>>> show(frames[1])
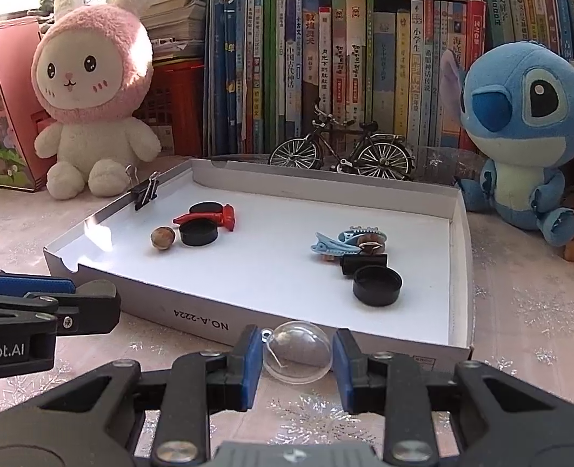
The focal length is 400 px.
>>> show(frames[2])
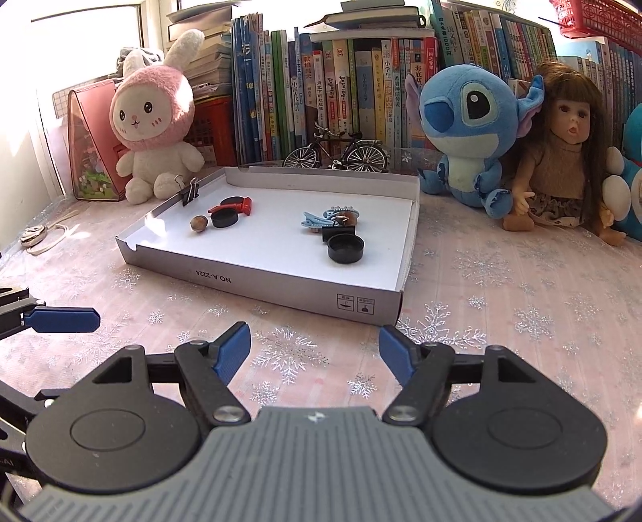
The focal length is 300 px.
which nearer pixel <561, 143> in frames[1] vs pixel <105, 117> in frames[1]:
pixel <561, 143> in frames[1]
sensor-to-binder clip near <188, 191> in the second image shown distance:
37.9 cm
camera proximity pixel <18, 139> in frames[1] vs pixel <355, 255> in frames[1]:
pixel <355, 255> in frames[1]
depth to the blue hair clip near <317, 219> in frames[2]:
32.1 cm
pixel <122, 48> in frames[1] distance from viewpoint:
39.2 cm
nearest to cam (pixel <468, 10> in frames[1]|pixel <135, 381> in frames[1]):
pixel <135, 381> in frames[1]
